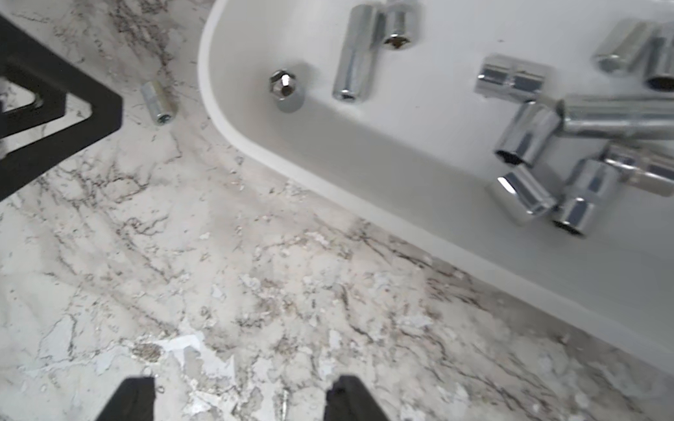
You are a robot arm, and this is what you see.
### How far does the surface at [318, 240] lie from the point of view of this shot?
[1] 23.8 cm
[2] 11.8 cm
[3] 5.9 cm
[1] 23.8 cm

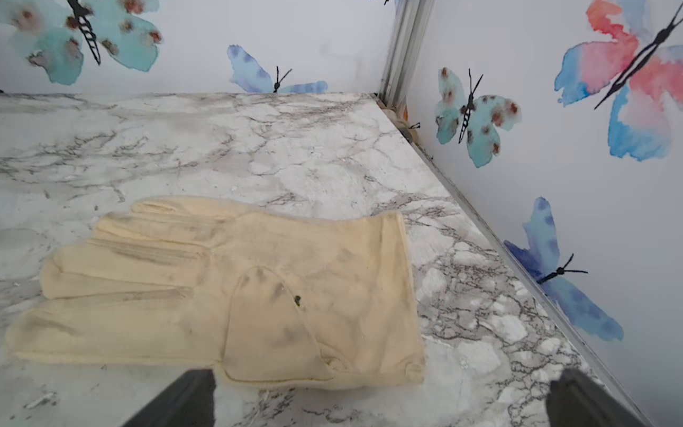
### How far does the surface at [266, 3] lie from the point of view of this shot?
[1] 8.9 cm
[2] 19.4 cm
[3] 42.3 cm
[3] 42.3 cm

